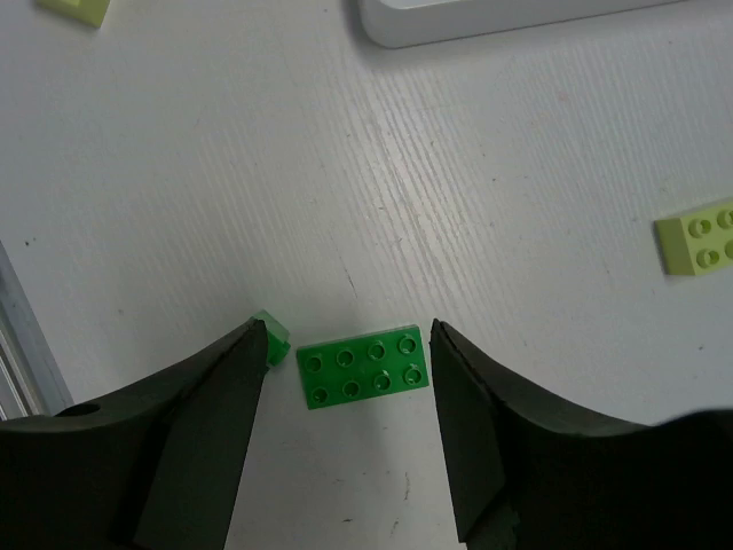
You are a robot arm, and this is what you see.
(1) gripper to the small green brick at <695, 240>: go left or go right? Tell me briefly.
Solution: Right, that's it.
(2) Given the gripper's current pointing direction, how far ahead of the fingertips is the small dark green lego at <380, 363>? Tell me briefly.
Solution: 3 centimetres forward.
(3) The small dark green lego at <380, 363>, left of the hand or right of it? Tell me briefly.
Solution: That's right.
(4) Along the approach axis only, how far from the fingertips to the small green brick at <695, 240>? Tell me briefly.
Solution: Looks like 8 centimetres.
